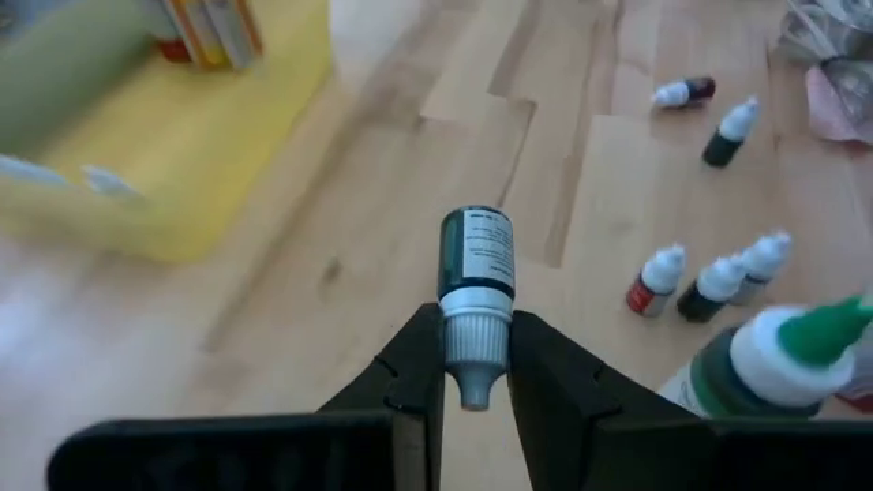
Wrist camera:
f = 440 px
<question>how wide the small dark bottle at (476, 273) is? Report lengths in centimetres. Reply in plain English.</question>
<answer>The estimated width of the small dark bottle at (476, 273) is 1.6 cm.</answer>
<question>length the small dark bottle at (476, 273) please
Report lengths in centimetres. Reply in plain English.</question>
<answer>Measured along its longest side, the small dark bottle at (476, 273) is about 4.8 cm.</answer>
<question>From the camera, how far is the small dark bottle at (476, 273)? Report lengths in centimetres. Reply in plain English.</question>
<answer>The distance between the camera and the small dark bottle at (476, 273) comes out to 10.1 cm.</answer>
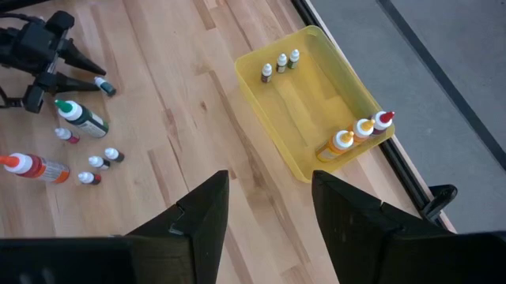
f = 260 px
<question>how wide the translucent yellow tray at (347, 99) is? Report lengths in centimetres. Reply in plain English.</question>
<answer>The estimated width of the translucent yellow tray at (347, 99) is 20.2 cm.</answer>
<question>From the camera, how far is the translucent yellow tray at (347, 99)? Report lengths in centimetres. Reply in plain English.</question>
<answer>The distance between the camera and the translucent yellow tray at (347, 99) comes out to 51.2 cm.</answer>
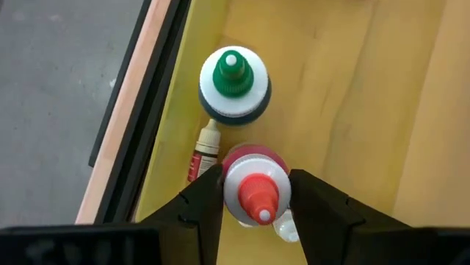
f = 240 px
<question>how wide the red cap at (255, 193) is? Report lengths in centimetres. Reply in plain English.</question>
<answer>The estimated width of the red cap at (255, 193) is 1.5 cm.</answer>
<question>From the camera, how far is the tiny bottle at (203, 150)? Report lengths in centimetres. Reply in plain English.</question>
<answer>The distance between the camera and the tiny bottle at (203, 150) comes out to 17.1 cm.</answer>
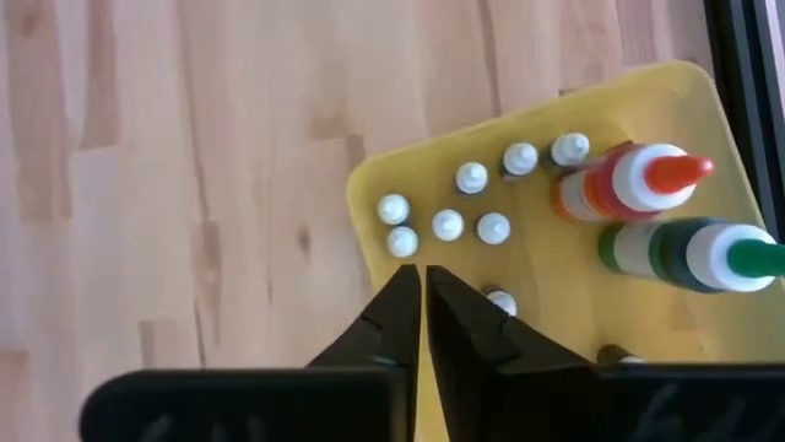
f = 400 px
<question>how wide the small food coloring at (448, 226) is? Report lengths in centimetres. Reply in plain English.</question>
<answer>The estimated width of the small food coloring at (448, 226) is 1.8 cm.</answer>
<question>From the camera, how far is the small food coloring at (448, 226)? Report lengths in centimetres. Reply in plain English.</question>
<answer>The distance between the camera and the small food coloring at (448, 226) comes out to 22.6 cm.</answer>
